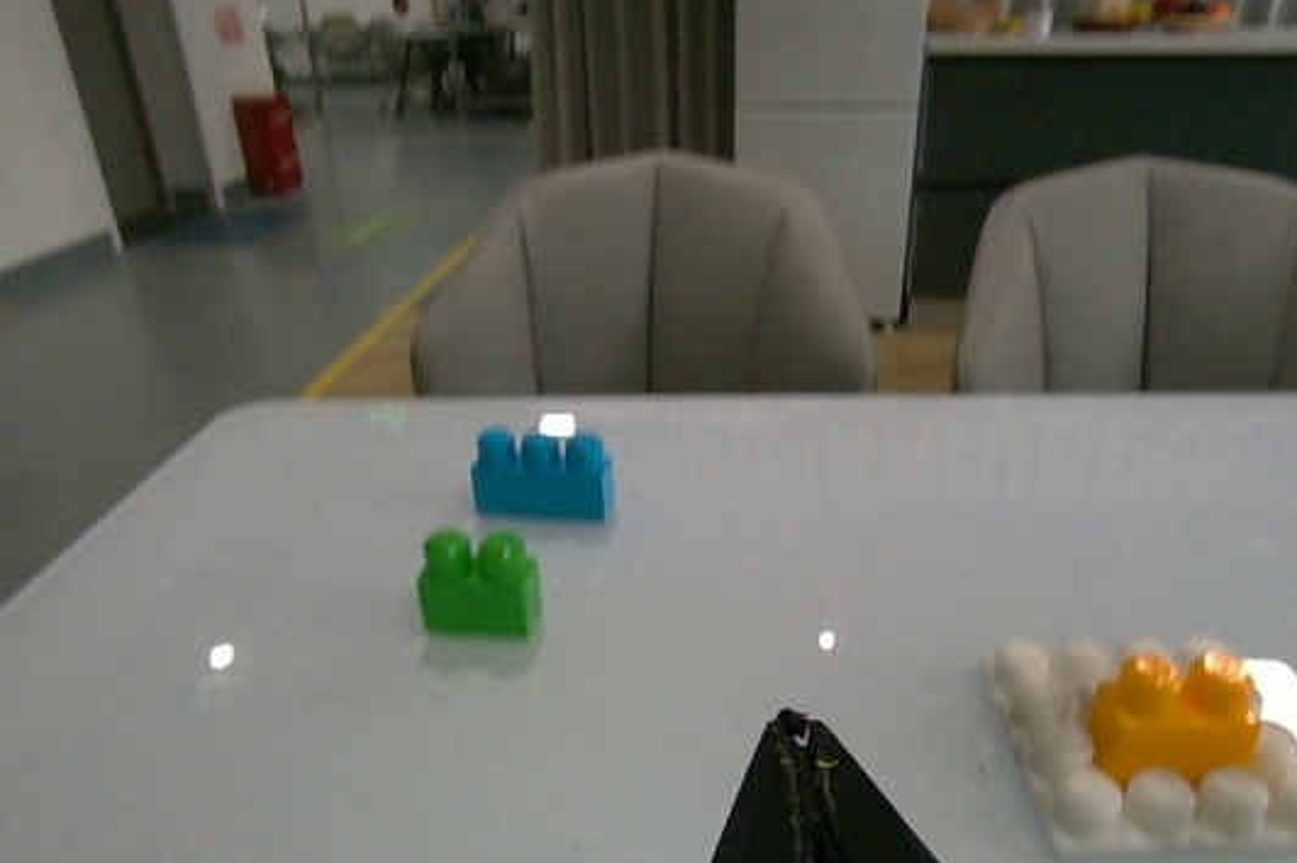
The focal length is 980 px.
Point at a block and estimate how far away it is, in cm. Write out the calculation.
Pixel: (544, 481)
Endpoints: (474, 470), (610, 477)
Apparent size = sqrt((610 - 474)**2 + (477 - 470)**2) = 136 px
Real size ~ 9.7 cm
Depth = focal length * real size / apparent size = 980 * 9.7 / 136 = 69.9 cm
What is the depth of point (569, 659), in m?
0.55
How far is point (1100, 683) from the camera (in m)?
0.45
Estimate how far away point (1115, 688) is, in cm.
43.4
